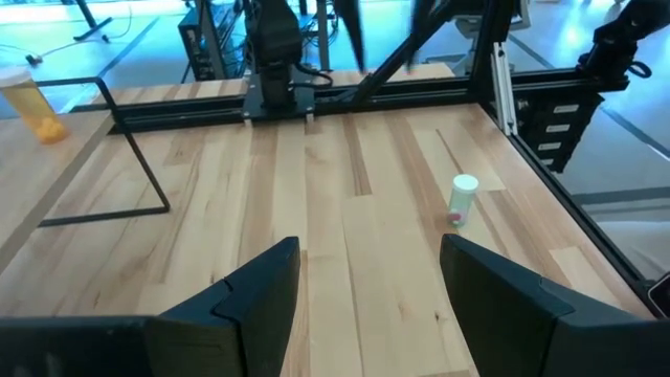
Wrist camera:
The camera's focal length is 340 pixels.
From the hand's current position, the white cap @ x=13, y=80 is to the left.
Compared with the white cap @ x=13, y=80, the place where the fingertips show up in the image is lower.
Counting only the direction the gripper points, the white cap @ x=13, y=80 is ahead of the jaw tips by 0.189 meters.
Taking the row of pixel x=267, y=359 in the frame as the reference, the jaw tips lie above it.
